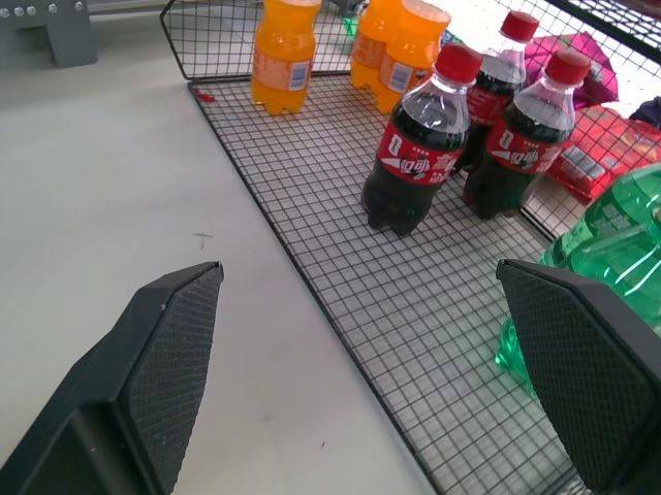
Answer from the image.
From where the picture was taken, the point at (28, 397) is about 9 in away.
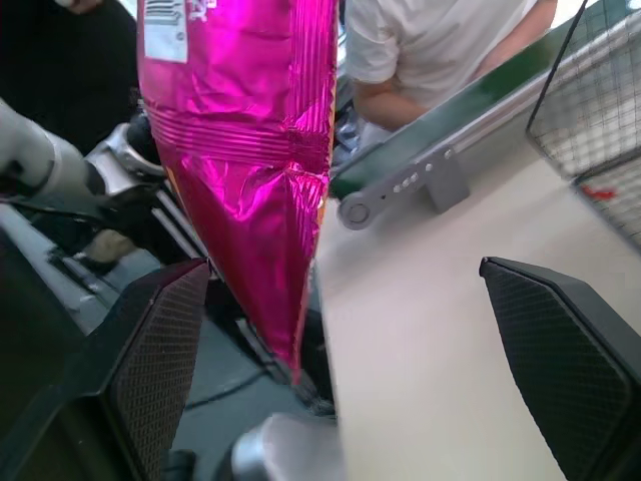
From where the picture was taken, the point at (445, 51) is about 32 in away.
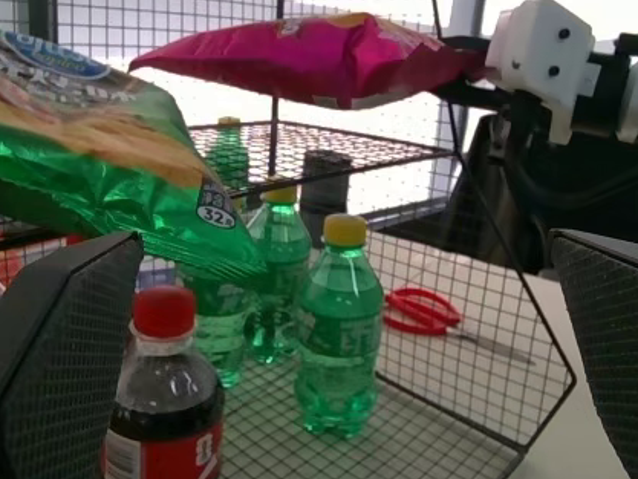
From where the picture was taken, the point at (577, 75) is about 13 in away.
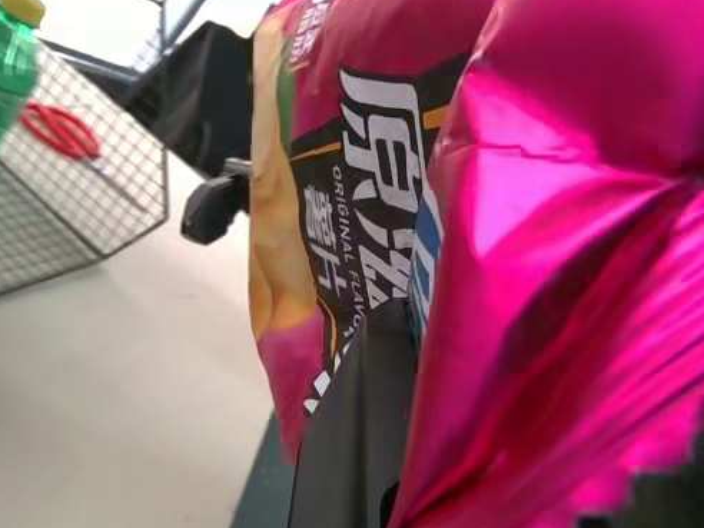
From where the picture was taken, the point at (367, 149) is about 4 in away.
